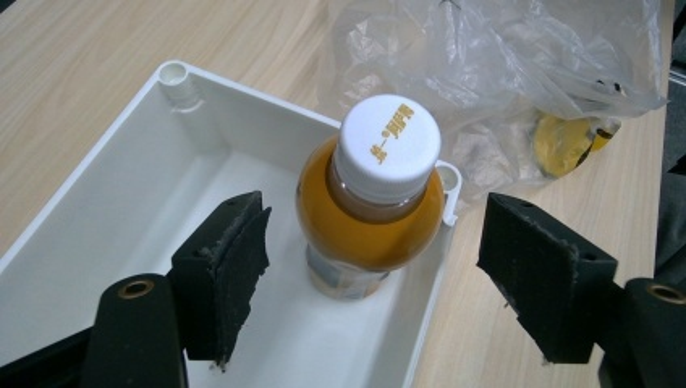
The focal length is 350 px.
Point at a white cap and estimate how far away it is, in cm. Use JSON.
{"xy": [389, 141], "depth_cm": 10.0}
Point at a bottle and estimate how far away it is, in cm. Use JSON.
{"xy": [369, 189], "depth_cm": 10.4}
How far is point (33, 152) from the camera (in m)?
0.272
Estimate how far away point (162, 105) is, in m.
0.218
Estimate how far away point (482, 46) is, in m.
0.227
